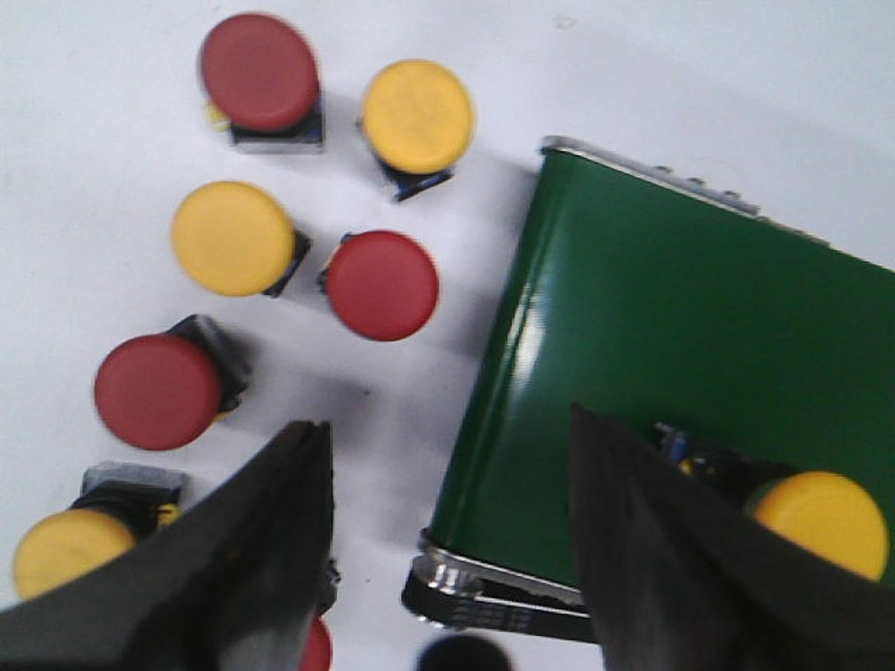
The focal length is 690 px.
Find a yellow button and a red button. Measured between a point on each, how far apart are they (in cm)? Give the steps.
Yellow button: pixel (417, 119), depth ≈ 23.2 cm
Red button: pixel (157, 387), depth ≈ 22.3 cm
Difference in the image plane ≈ 12.2 cm
Depth difference = 23.2 - 22.3 = 0.9 cm
Total distance = sqrt(difference in the image plane^2 + depth difference^2) = sqrt(12.2^2 + 0.9^2) = 12.2 cm
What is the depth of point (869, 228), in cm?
34.3
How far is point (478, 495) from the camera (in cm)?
24.5
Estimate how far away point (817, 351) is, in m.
0.263
